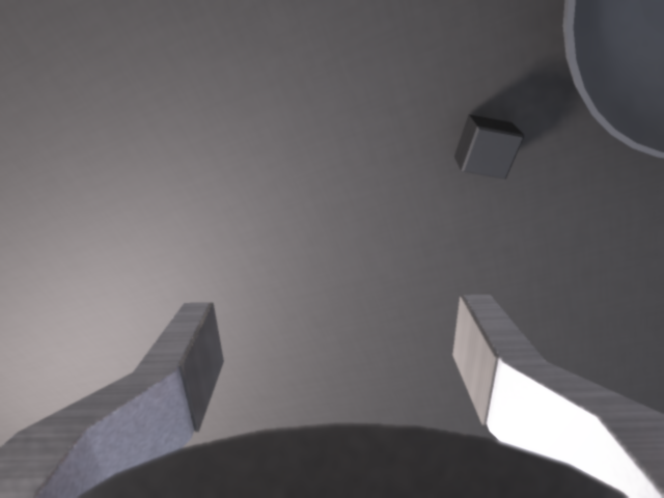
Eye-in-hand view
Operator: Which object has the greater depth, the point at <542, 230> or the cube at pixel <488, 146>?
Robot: the point at <542, 230>
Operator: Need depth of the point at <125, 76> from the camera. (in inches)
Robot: 10.9 inches
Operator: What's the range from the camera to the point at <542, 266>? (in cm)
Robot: 33.3 centimetres
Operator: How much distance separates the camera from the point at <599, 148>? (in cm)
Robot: 27.6 centimetres
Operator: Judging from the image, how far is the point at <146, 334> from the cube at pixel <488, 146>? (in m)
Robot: 0.371 metres
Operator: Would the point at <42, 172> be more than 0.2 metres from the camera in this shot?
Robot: yes
